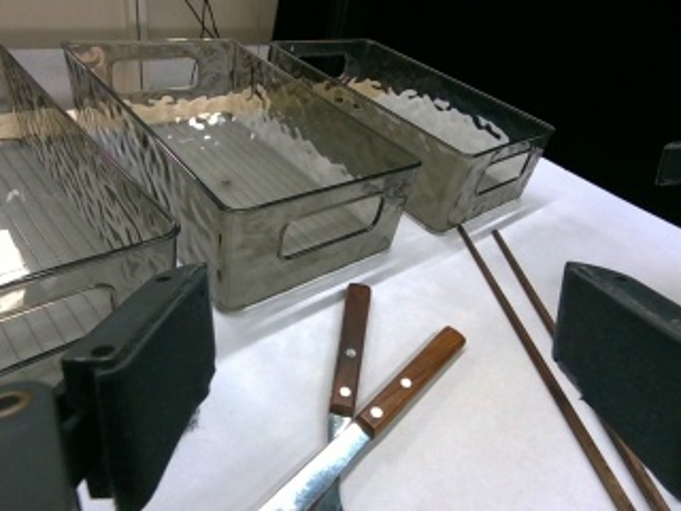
The estimated depth of pixel (360, 399) from the camera is 251 mm.
The estimated depth of the chopsticks at (524, 337) from the camera is 312 mm.
The estimated depth of the knife handles at (356, 345) from the camera is 267 mm.
The estimated depth of pixel (462, 207) from the camera is 390 mm.
The estimated depth of pixel (143, 360) from the camera is 68 mm.
The estimated depth of pixel (445, 279) from the camera is 348 mm.
